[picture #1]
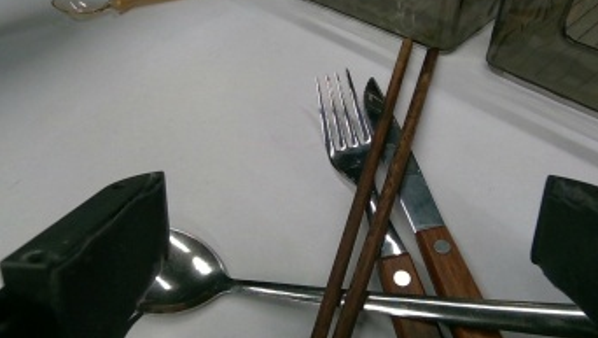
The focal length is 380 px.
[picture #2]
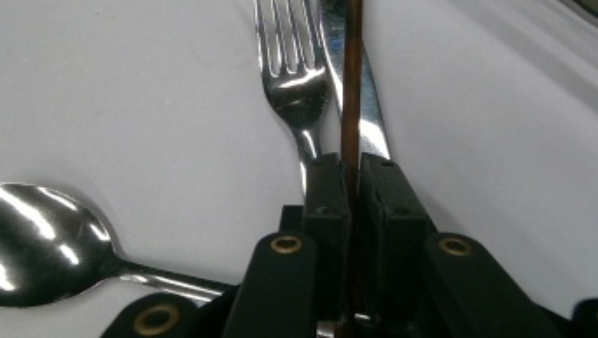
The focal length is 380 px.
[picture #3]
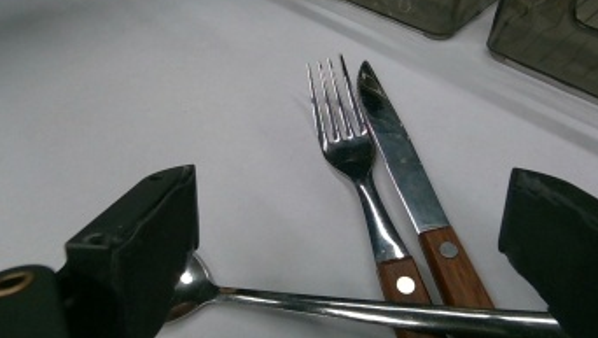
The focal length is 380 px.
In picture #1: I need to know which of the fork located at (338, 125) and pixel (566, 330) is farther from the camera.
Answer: fork located at (338, 125)
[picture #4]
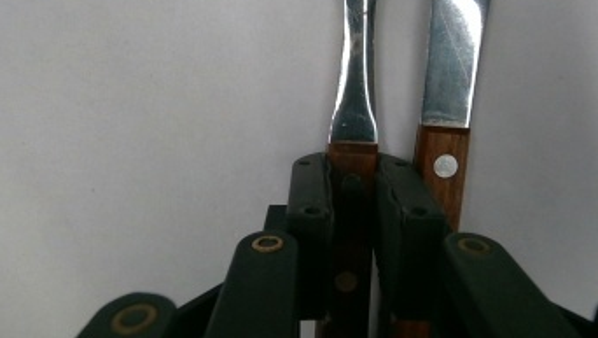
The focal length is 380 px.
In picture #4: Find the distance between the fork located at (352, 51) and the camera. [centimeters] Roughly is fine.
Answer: 10
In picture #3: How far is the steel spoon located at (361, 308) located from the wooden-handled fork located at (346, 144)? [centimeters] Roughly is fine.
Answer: 8
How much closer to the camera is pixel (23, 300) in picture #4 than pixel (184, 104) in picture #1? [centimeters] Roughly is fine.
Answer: 12
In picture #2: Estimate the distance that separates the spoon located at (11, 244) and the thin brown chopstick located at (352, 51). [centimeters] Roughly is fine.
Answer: 12
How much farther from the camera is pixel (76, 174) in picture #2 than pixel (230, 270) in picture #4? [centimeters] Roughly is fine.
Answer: 7
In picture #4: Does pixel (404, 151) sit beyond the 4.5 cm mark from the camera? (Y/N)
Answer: Y.
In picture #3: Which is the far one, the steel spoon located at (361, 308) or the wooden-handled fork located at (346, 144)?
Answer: wooden-handled fork
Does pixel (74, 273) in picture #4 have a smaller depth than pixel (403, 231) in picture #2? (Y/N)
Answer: N.
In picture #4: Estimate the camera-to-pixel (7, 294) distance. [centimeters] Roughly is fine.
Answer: 12
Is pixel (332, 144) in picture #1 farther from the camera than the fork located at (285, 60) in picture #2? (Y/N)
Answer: Y.
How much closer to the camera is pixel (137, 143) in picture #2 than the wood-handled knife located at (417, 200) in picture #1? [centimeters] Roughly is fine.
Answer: 2
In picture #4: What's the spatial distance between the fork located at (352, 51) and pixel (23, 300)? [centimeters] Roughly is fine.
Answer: 12
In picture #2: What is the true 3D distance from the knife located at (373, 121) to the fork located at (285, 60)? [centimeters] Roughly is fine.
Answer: 4
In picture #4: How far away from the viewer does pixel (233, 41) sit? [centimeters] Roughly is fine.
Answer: 10
